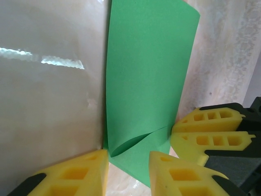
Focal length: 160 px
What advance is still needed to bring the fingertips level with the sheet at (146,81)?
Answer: Roughly 1.4 inches.
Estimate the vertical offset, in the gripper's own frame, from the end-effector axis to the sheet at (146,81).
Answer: That's 1.4 inches up, gripper frame.
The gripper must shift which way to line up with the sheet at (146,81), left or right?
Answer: Right, as far as I can tell.
